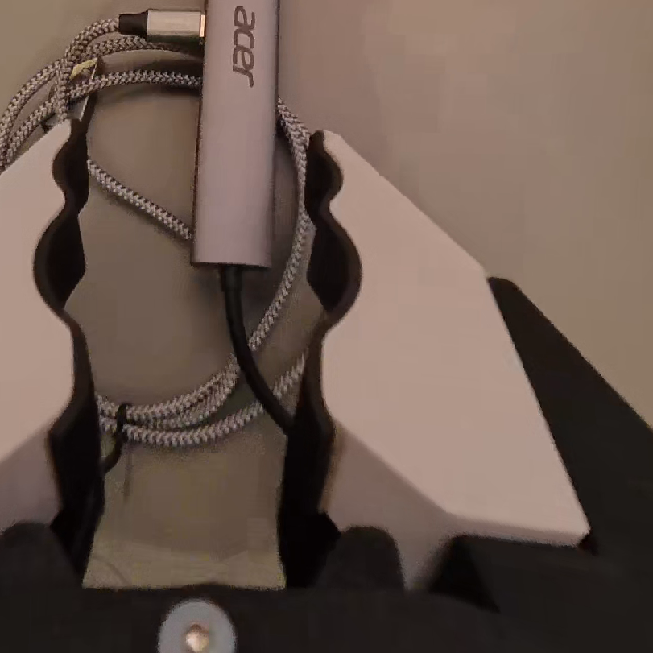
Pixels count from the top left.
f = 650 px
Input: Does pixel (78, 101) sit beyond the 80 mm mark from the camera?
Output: yes
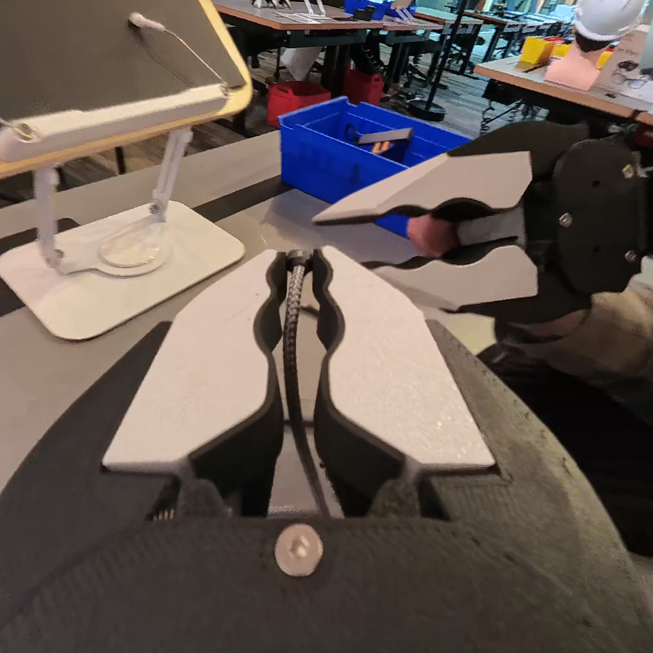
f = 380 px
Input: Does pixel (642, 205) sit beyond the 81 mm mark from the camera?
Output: yes
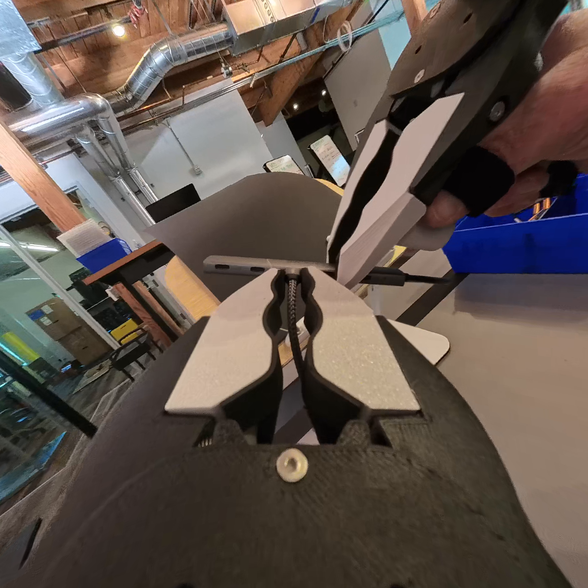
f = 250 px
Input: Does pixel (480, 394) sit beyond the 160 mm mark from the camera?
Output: yes
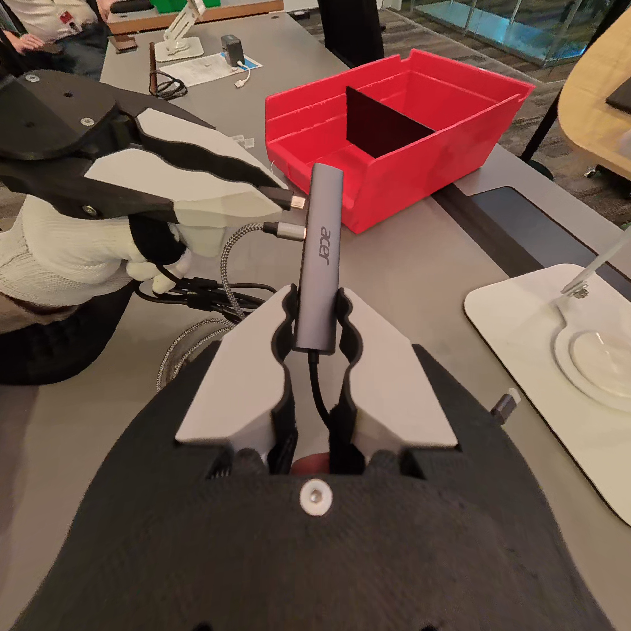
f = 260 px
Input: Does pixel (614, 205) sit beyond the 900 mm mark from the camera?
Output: yes
